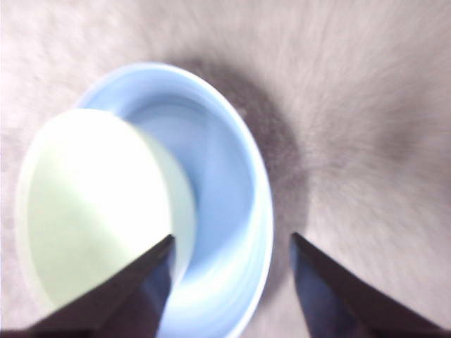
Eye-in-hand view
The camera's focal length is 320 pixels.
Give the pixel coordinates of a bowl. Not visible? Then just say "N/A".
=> column 92, row 212
